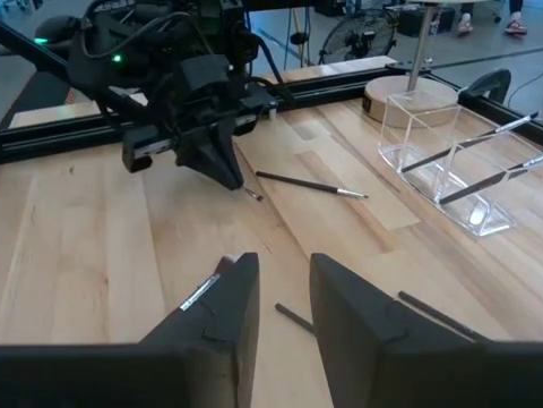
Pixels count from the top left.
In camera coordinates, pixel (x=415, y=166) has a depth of 44.3 cm.
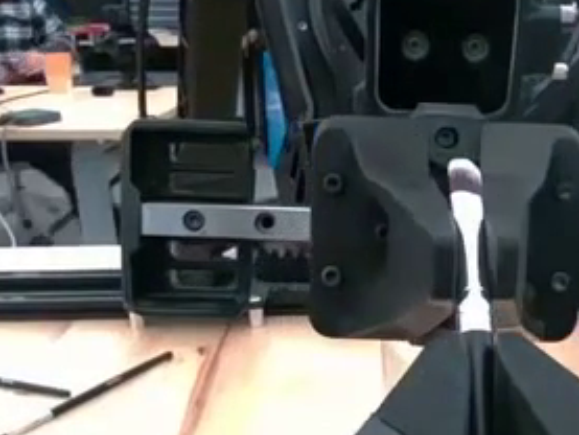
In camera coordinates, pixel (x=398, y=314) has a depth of 15.3 cm.
